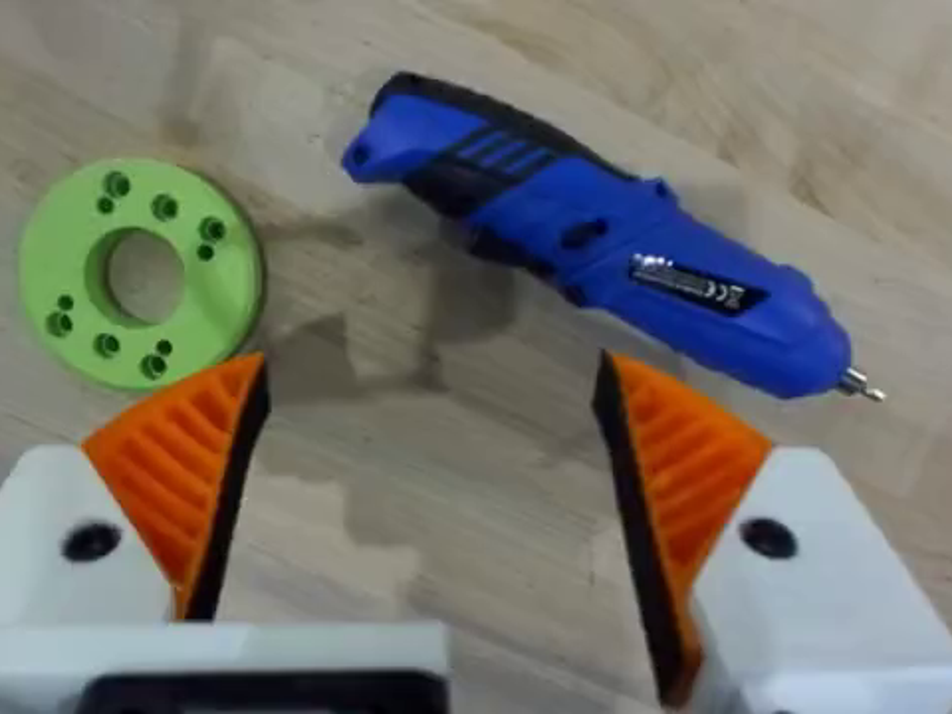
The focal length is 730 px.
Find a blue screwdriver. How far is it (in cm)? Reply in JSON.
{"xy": [605, 207], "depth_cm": 24.7}
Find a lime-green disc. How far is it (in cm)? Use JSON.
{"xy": [141, 272], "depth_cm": 27.9}
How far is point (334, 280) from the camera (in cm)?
28.6
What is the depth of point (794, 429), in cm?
29.8
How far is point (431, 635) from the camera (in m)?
0.095
